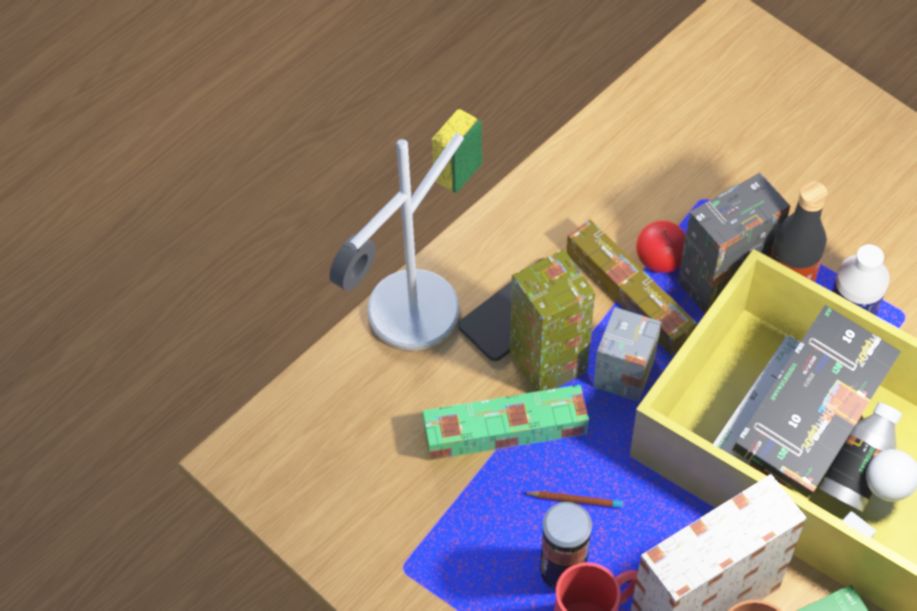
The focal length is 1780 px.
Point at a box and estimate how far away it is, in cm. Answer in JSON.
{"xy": [551, 322], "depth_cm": 200.5}
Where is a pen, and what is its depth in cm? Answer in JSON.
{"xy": [576, 498], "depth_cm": 206.8}
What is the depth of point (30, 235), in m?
3.057
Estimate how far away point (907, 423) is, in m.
2.119
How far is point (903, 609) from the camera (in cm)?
197.3
